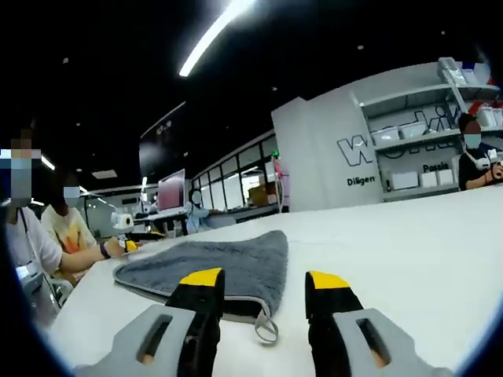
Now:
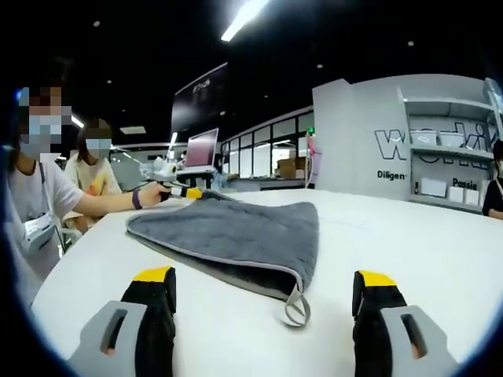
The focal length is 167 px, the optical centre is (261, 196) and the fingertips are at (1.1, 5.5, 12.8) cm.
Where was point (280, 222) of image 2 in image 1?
[250, 254]
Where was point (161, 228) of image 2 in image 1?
[146, 276]
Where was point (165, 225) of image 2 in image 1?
[148, 272]
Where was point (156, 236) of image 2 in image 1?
[142, 283]
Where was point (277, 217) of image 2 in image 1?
[247, 250]
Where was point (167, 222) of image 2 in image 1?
[150, 269]
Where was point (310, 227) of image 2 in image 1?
[278, 255]
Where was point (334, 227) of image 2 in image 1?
[304, 247]
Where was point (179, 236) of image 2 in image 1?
[163, 281]
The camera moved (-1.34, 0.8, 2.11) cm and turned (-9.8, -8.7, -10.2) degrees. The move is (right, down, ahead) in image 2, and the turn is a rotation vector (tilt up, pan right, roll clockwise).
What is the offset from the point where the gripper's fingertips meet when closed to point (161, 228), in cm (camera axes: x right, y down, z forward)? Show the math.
In image 1: (146, 276)
Lens distortion: too large to triangulate
Depth by eye: about 24.6 cm
Right of the camera: about -17.2 cm
Down from the camera: about 5.6 cm
Offset = (right, down, depth) - fingertips = (-17.2, 5.6, 24.6) - (1.1, 5.5, 12.8) = (-18.3, 0.1, 11.8) cm
Between the fingers? no
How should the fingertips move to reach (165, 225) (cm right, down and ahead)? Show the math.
In image 1: (148, 272)
Lens distortion: too large to triangulate
Depth by eye: about 26.2 cm
Right of the camera: about -17.3 cm
Down from the camera: about 5.2 cm
Offset = (right, down, depth) - fingertips = (-17.3, 5.2, 26.2) - (1.1, 5.5, 12.8) = (-18.4, -0.3, 13.4) cm
Between the fingers? no
